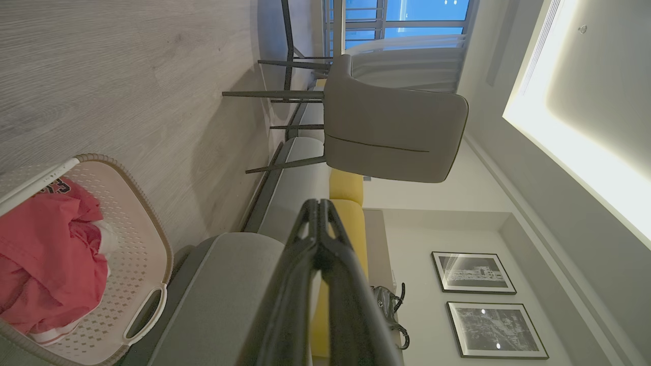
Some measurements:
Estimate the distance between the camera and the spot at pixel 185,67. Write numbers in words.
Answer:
Seventy-six centimetres
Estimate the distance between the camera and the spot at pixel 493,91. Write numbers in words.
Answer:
Three hundred nine centimetres
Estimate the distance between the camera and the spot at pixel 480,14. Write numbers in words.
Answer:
Two hundred eighty-eight centimetres
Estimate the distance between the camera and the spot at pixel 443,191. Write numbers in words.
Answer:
Two hundred sixty-seven centimetres
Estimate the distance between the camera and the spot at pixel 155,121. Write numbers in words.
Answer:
Sixty-four centimetres
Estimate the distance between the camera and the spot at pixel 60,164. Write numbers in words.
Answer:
Twenty-nine centimetres
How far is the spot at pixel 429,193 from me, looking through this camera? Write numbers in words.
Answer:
Two hundred sixty-six centimetres
